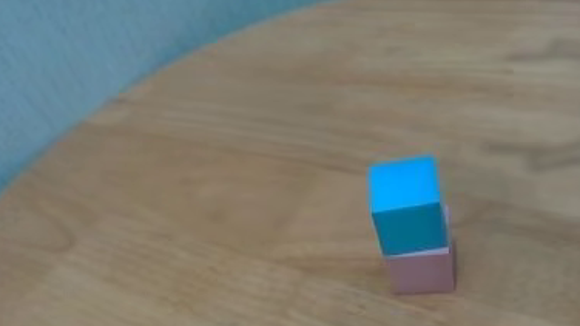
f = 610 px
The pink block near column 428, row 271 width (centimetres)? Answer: Close to 3.1 centimetres.
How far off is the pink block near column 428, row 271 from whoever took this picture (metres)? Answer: I'd say 0.282 metres.
